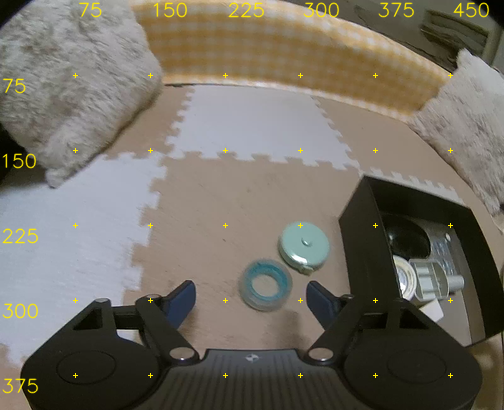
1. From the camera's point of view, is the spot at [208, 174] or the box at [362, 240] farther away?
spot at [208, 174]
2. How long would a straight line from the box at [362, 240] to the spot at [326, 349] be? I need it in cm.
16.0
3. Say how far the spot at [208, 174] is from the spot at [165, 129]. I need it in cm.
13.5
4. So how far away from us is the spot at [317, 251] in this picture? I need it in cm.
21.5
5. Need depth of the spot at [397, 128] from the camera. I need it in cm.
49.0
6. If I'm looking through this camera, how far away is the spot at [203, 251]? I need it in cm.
21.6
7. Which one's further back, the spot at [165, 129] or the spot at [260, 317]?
spot at [165, 129]
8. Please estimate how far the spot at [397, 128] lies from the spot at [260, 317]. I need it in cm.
59.4
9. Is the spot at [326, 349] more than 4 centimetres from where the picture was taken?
Yes
